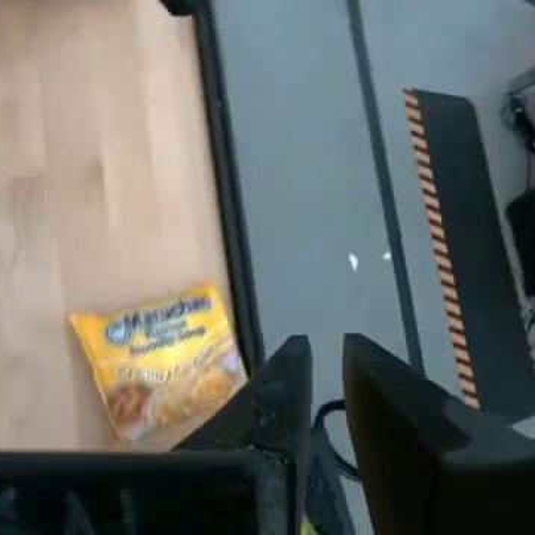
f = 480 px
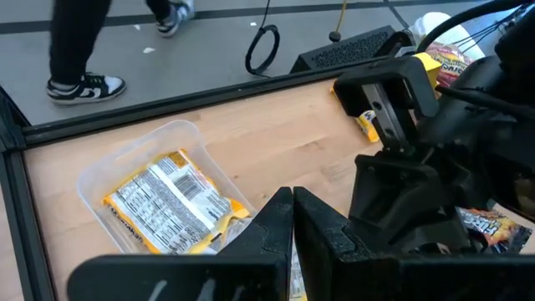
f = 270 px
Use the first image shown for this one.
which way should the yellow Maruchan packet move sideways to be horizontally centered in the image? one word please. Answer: right
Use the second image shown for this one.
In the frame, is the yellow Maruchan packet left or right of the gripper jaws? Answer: left
